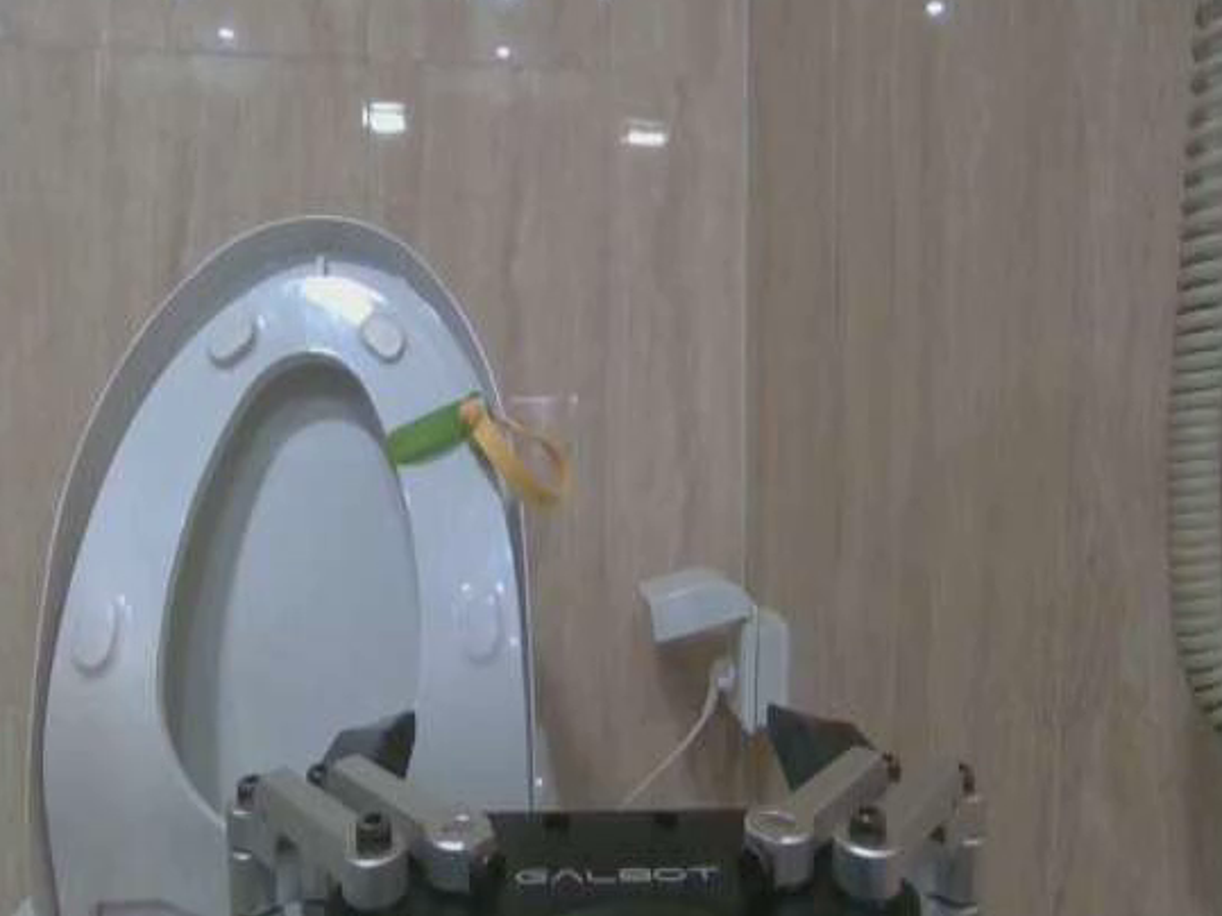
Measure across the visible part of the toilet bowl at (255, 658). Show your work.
Actual size ≈ 38.1 cm
Edges: (44, 604), (534, 729)
Apparent size = sqrt((534 - 44)^2 + (729 - 604)^2) = 506 px
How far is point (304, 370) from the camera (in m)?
0.636
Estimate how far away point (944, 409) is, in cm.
53.7
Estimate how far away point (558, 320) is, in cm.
93.9
